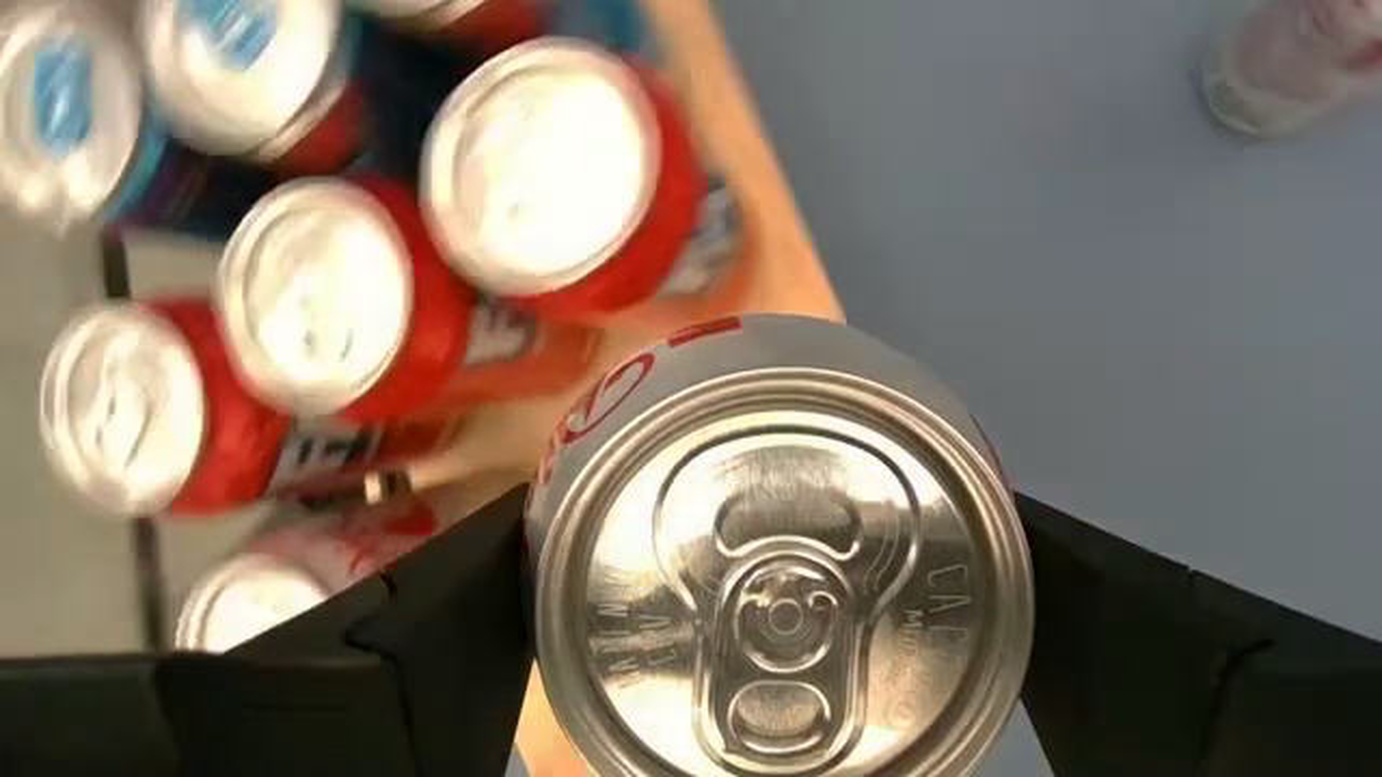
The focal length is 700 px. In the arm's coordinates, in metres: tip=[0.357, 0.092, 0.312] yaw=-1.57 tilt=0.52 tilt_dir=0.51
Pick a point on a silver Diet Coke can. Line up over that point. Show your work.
Silver Diet Coke can: pixel (778, 570)
Spot straight below the gripper: (761, 517)
Offset right in the image ~ 0.006 m
Offset up in the image ~ -0.006 m
Image right, in the arm's axes = (cos(yaw), sin(yaw)) = (cos(-1.57), sin(-1.57)) = (0.001, -1.000)
Image up, in the arm's axes = (-sin(yaw), cos(yaw)) = (1.000, 0.001)
Move = offset right * image right + offset up * image up = 0.006 * (0.001, -1.000) + (-0.006) * (1.000, 0.001) = (-0.006, -0.006) m
Goal = tip + move = (0.357, 0.092) + (-0.006, -0.006) = (0.351, 0.086) m
Length of the move = sqrt((-0.006)**2 + (-0.006)**2) = 0.008 m
Already lined up (within 0.02 m)? 0.008 < 0.02, so yes
